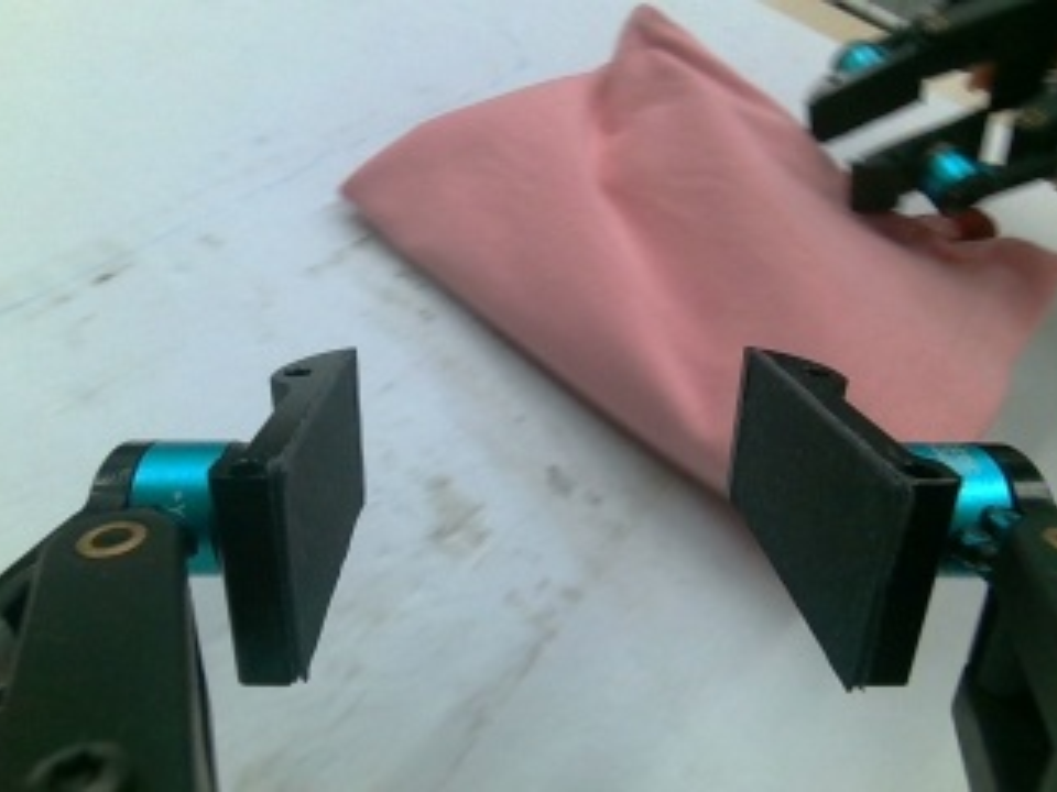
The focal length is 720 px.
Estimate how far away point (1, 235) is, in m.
0.203
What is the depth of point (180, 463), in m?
0.082
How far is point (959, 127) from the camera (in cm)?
23.4
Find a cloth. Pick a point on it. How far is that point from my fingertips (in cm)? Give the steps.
Where the fingertips would meet: pixel (547, 443), depth ≈ 11.4 cm
Cloth: pixel (708, 249), depth ≈ 22.0 cm
Forward = object depth - fingertip depth = 22.0 - 11.4 = 10.6 cm
Right of the fingertips ≈ 5.9 cm
Down from the fingertips ≈ -5.3 cm
Distance = √(forward² + right² + down²) = √(10.6² + 5.9² + (-5.3)²) = 13.2 cm
